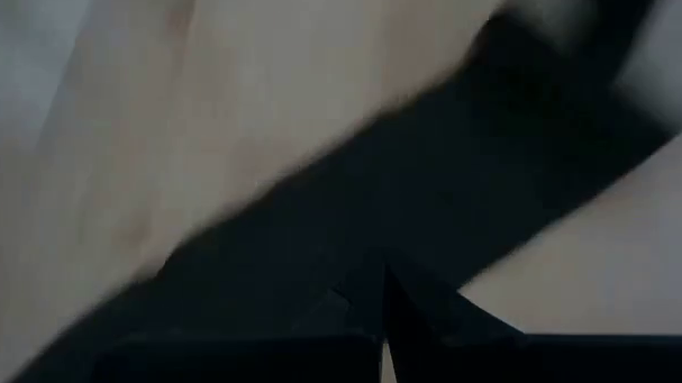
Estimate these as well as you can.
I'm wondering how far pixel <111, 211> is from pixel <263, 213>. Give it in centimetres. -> I'd say 8.8 centimetres.
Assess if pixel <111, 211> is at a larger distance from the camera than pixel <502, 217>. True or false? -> true
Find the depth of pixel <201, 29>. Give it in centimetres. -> 25.2 centimetres from the camera.
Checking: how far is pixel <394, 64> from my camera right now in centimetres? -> About 22.0 centimetres.
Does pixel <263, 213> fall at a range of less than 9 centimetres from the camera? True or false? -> false
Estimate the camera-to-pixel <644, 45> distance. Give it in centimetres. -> Close to 20.3 centimetres.
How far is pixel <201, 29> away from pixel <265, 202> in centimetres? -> Approximately 14.2 centimetres.
